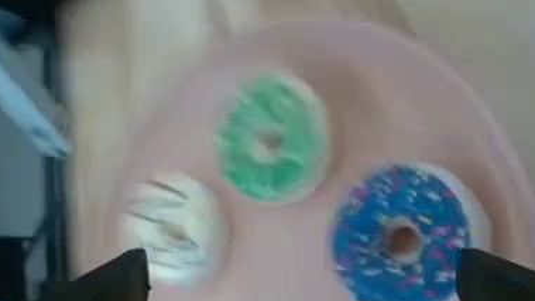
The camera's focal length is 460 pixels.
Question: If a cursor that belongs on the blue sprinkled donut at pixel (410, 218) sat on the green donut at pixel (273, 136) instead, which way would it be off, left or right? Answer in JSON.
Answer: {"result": "left"}

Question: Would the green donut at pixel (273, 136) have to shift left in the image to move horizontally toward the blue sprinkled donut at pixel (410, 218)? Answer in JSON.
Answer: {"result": "no"}

